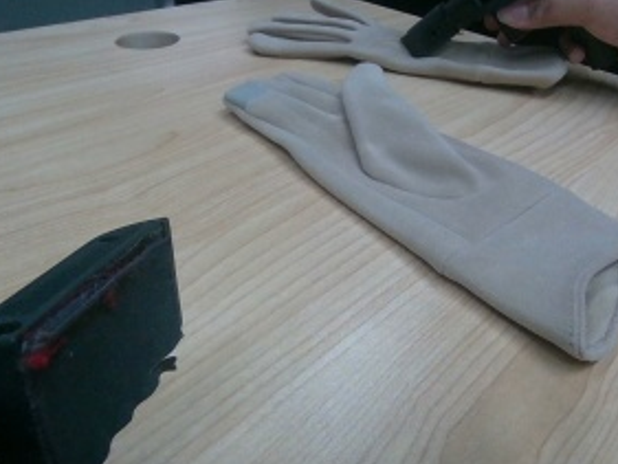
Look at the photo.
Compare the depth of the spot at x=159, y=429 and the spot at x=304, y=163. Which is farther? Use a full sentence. Checking the spot at x=159, y=429 against the spot at x=304, y=163, the farther from the camera turns out to be the spot at x=304, y=163.
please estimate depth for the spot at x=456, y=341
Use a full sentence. In this image, the depth of the spot at x=456, y=341 is roughly 16 cm.
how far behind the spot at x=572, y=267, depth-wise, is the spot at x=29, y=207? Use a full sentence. The extra depth of the spot at x=29, y=207 over the spot at x=572, y=267 is 4 cm.
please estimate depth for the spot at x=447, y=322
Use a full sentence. Measured from the camera, the spot at x=447, y=322 is 17 cm away.
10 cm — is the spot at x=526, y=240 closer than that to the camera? no
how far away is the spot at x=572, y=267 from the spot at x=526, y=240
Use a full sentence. The segment joining the spot at x=526, y=240 and the spot at x=572, y=267 has a length of 2 cm.
